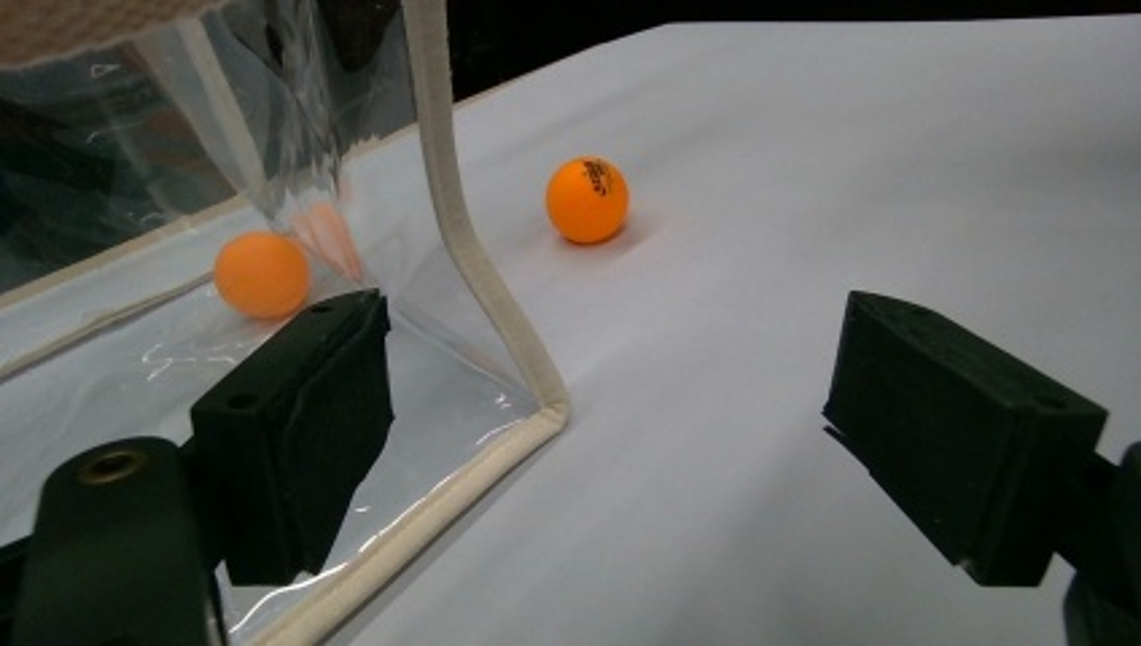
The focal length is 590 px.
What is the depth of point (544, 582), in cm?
15.0
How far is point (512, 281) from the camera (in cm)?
26.9
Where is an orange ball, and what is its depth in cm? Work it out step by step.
Pixel: (259, 262)
Opposite edges: (261, 232), (261, 316)
Size in the image = 316 - 232 = 84 px
Real size ≈ 3.8 cm
Depth = focal length × real size / size in the image = 590 × 3.8 / 84 = 26.7 cm
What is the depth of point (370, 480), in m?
0.186
